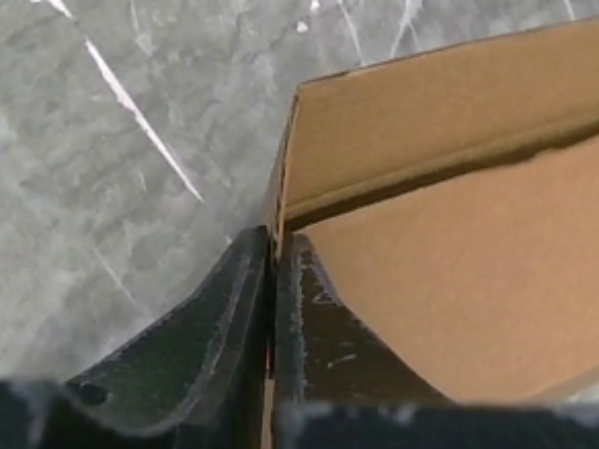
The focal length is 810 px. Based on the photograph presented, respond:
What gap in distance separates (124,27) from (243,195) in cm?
6.7

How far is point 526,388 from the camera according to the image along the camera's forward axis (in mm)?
177

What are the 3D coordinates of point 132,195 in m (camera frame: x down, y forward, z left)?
(-0.009, 0.249, 0.051)

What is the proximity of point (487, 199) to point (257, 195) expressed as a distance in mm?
94

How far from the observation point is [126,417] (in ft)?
0.229

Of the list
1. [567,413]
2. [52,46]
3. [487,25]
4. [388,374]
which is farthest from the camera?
[487,25]

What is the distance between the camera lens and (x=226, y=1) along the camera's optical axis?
10.77 inches

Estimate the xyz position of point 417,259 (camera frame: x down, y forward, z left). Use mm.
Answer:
(8, 181, -26)

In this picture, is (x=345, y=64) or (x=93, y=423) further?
(x=345, y=64)

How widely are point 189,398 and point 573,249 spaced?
13.9 cm

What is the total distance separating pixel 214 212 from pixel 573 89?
11.8 cm

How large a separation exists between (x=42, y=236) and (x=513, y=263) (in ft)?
0.442

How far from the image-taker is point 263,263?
0.125 meters

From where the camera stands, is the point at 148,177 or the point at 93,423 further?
the point at 148,177

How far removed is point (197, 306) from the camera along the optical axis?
0.106m

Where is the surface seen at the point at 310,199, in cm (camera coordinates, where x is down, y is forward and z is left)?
(-0.6, 17.6, -0.3)

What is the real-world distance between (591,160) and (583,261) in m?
0.027

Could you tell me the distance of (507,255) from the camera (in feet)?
0.613

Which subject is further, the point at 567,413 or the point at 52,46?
the point at 52,46

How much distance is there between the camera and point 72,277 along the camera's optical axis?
0.781 ft

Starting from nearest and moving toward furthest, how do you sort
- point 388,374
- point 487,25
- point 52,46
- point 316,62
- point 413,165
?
1. point 388,374
2. point 413,165
3. point 52,46
4. point 316,62
5. point 487,25

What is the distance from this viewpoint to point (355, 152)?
0.171 metres

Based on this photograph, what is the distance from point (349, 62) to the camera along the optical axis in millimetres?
287
